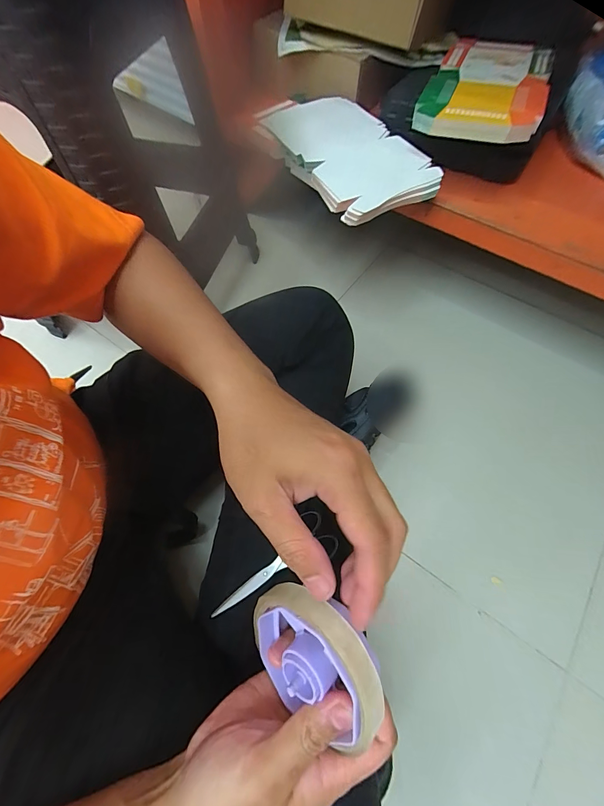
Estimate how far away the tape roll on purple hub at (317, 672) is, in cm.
19.1
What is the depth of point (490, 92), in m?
0.55
